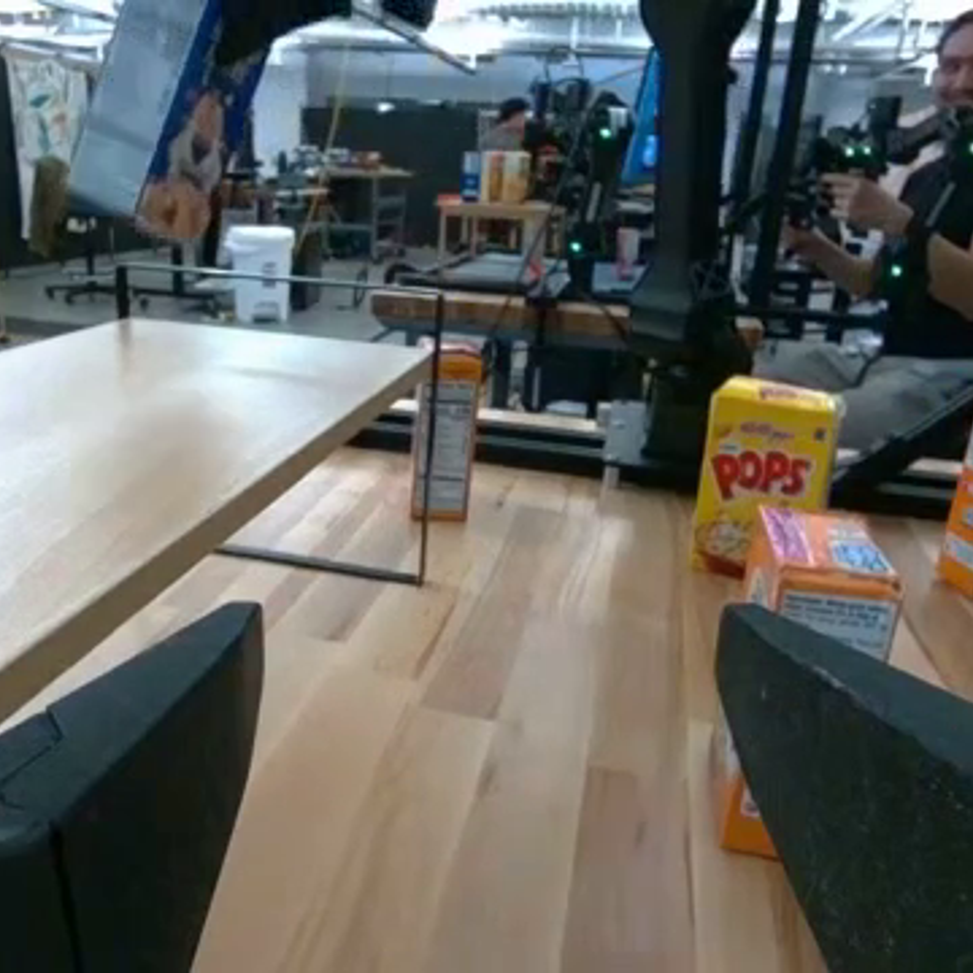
The sideways correction needed to align the end effector with the box at [158, 112] is 0.131 m left.
Relative to where the jaws point in the wrist view, the box at [158, 112] is 0.083 m up.
Counting only the direction the gripper points, the box at [158, 112] is ahead of the jaw tips by 0.335 m.
